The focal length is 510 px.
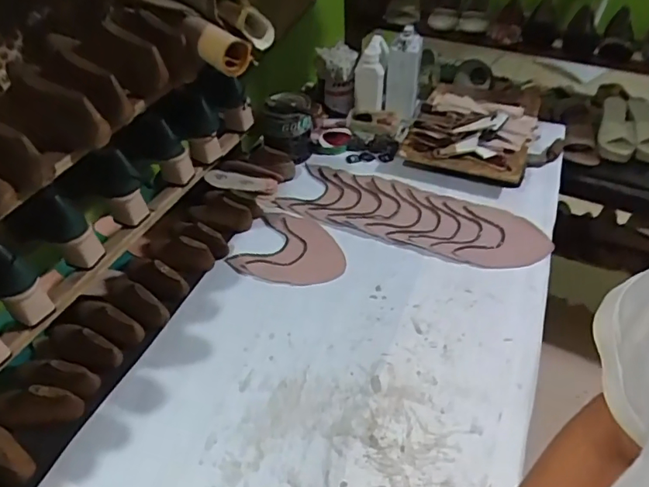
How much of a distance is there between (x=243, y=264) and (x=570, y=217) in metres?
1.19

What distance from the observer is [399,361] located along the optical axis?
31.13 inches

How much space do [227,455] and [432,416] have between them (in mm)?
291

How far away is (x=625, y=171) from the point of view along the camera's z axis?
1330 millimetres

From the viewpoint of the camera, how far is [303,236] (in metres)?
0.99

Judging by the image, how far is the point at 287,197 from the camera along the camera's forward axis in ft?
3.48

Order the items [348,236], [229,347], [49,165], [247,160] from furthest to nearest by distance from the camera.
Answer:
[247,160] → [348,236] → [229,347] → [49,165]

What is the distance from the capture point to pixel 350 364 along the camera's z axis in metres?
0.79

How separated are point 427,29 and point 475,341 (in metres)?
0.86

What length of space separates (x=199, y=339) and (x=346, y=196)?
430 millimetres

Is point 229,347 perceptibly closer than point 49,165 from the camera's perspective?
No

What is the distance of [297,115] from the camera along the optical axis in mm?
1077

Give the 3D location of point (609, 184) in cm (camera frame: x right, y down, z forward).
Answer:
(73.9, -15.4, 132.6)

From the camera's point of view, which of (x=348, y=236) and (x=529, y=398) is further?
(x=348, y=236)

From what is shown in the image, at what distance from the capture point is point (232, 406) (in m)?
0.73

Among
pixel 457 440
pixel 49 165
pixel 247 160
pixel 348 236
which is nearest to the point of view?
pixel 49 165

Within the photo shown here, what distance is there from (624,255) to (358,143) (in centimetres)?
98.1

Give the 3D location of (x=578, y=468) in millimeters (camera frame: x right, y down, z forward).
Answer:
(205, 181, 413)

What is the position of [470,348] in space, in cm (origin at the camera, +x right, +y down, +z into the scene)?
(23.0, 16.6, 80.5)

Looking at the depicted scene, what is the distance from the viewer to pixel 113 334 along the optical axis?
798mm

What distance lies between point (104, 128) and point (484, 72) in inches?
55.26

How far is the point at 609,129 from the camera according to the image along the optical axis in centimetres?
138.9

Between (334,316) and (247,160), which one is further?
(247,160)
